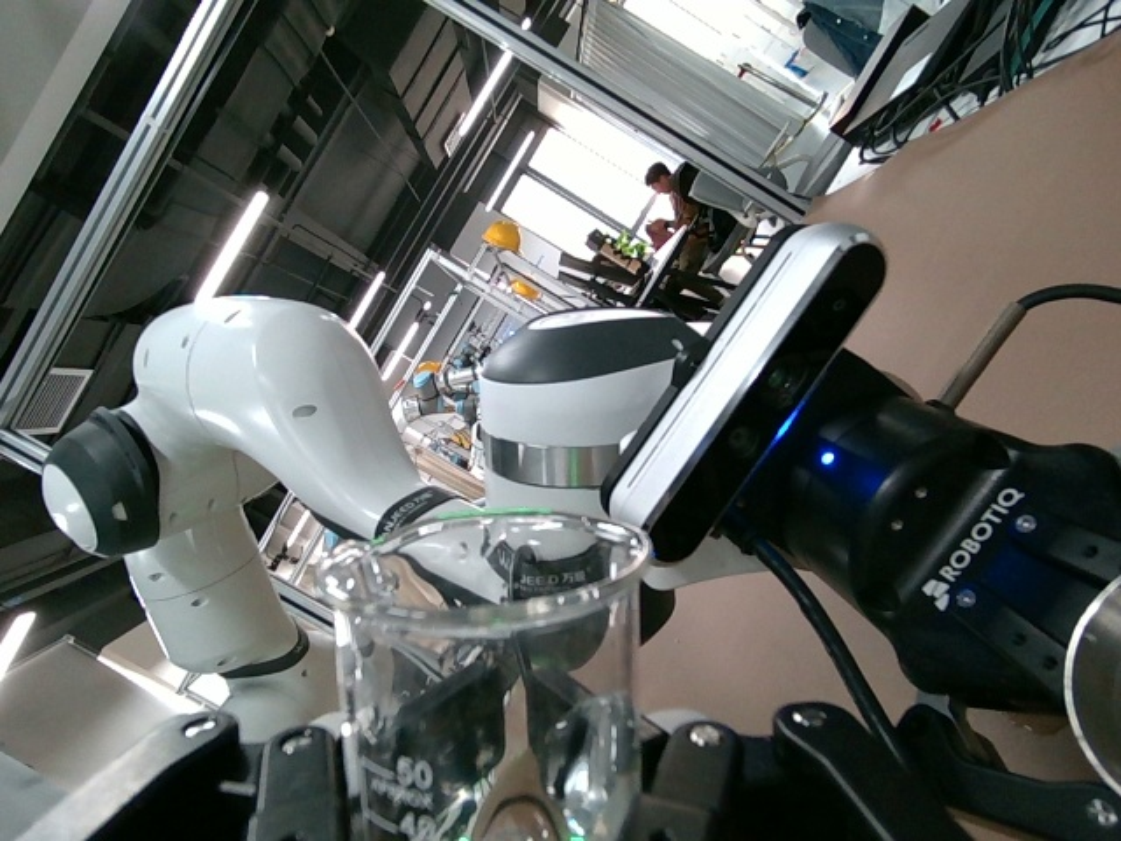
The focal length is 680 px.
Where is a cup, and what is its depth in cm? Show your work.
Location: (487, 626)
Opposite edges: (340, 676), (631, 676)
Apparent size = 631 - 340 = 291 px
Physical size ≈ 4.3 cm
Depth = focal length · physical size / apparent size = 680 · 4.3 / 291 = 10.0 cm
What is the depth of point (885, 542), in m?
0.180
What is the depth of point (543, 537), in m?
0.126
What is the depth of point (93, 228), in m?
1.279
